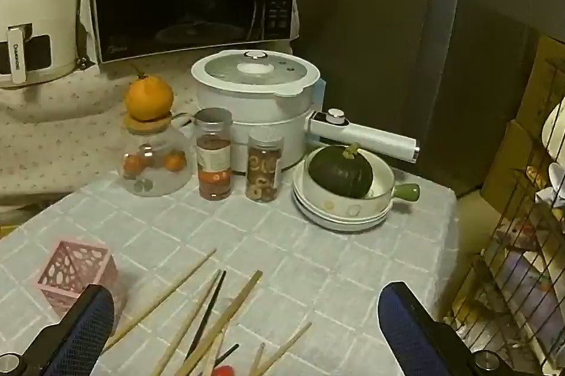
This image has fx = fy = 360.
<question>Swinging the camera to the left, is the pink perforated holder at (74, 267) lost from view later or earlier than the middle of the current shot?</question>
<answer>later</answer>
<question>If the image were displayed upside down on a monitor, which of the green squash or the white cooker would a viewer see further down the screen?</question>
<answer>the white cooker</answer>
